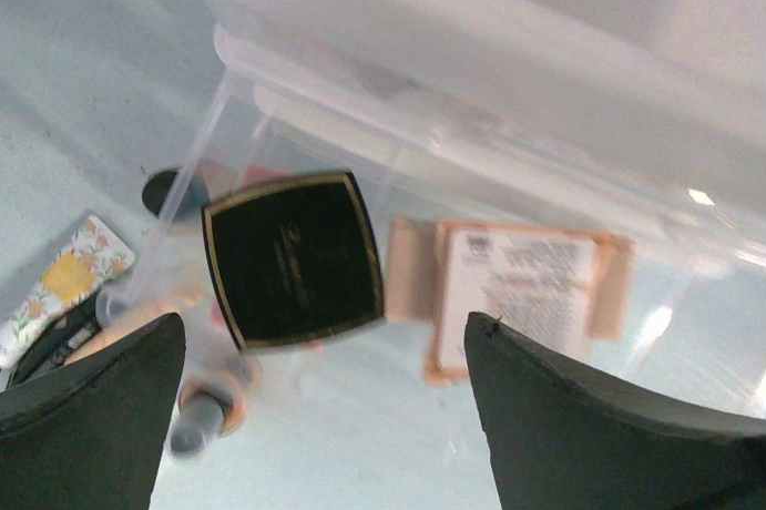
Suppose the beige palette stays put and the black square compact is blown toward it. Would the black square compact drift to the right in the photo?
Yes

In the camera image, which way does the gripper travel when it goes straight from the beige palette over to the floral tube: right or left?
Left

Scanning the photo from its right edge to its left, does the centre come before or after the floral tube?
Before

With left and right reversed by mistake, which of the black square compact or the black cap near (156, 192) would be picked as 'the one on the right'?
The black cap

